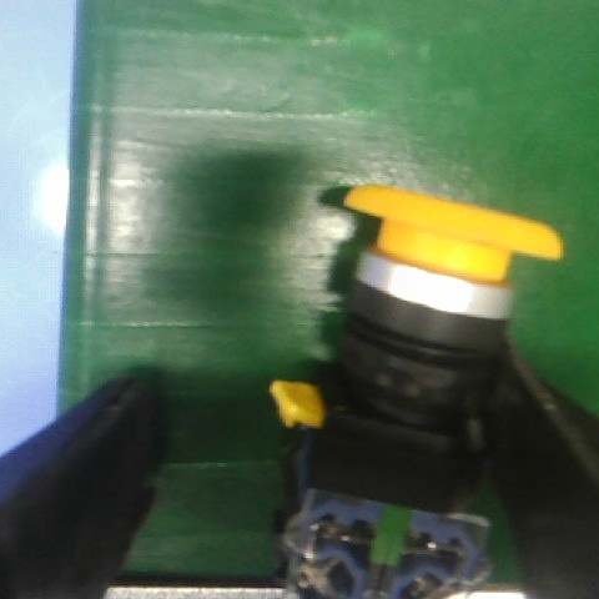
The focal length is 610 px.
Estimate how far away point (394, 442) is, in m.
0.099
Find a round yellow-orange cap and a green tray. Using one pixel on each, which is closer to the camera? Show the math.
Round yellow-orange cap: pixel (434, 233), depth: about 10.0 cm
Green tray: pixel (230, 115), depth: about 12.5 cm
Comparison: 10.0 < 12.5
Closer: round yellow-orange cap
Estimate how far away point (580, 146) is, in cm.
13.2
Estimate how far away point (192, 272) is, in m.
0.127
